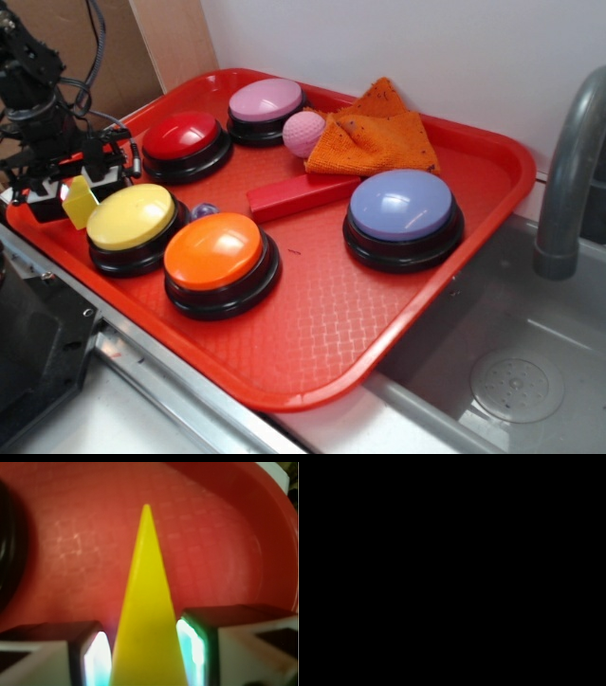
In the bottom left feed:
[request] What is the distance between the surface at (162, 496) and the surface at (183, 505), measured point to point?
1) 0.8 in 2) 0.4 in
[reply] 2)
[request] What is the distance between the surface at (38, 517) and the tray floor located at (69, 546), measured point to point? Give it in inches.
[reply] 0.9 in
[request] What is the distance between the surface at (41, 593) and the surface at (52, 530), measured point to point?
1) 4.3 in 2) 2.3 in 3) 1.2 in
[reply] 3)
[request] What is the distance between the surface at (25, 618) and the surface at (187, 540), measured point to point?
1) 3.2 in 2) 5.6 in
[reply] 1)
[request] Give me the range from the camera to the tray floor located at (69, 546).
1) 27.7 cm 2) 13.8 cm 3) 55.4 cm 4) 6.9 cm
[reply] 4)
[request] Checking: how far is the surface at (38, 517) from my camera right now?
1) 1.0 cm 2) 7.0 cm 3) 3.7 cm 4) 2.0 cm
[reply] 2)
